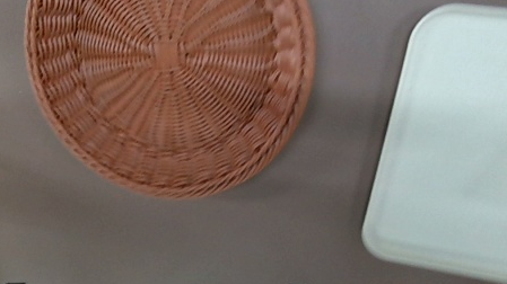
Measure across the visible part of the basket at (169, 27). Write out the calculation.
Physical size ≈ 28.6 cm
Opposite edges: (26, 44), (314, 44)
Size in pixels = 314 − 26 = 288 px
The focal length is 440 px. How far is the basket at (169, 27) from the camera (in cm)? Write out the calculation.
Distance from the camera = focal length × physical size ÷ size in pixels = 440 × 28.6 ÷ 288 = 43.7 cm
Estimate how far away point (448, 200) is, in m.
0.450
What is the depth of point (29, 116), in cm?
54.5
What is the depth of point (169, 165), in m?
0.488
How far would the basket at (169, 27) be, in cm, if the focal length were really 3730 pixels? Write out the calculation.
Distance from the camera = focal length × physical size ÷ size in pixels = 3730 × 28.6 ÷ 288 = 370.4 cm
